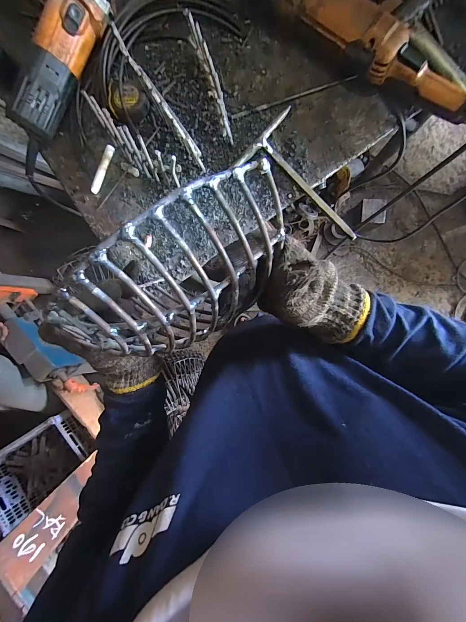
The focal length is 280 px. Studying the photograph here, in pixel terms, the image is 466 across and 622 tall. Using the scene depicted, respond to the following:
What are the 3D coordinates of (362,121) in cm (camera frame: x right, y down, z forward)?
(19.8, -28.8, 42.5)

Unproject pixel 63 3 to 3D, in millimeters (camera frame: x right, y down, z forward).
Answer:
(-229, -415, 384)

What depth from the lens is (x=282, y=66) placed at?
0.435m

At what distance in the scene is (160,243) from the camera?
44.4cm

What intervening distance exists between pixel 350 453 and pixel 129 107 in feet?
1.712

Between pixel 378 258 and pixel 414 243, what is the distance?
0.176 metres

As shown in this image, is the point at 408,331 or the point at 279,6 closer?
the point at 408,331

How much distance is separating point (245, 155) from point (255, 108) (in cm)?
8.1

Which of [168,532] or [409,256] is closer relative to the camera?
[168,532]

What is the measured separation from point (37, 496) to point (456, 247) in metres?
2.129

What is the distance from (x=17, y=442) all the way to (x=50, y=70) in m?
1.344

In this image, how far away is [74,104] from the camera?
437 millimetres

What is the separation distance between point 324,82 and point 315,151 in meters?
0.103

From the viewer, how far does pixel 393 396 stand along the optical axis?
21.9 cm

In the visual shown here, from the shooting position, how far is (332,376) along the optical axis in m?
0.266

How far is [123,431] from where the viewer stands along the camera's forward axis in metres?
0.335

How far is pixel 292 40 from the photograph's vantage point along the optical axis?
0.432 metres

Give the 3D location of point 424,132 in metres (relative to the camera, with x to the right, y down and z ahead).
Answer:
(0.827, -0.768, 1.199)

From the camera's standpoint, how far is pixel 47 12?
15.26 inches

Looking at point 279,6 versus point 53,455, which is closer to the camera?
point 279,6

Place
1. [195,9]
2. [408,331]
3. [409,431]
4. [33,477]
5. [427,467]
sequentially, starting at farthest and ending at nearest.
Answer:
[33,477], [195,9], [408,331], [409,431], [427,467]

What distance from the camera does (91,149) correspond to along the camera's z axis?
17.80 inches

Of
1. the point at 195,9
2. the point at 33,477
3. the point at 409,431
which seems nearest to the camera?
the point at 409,431
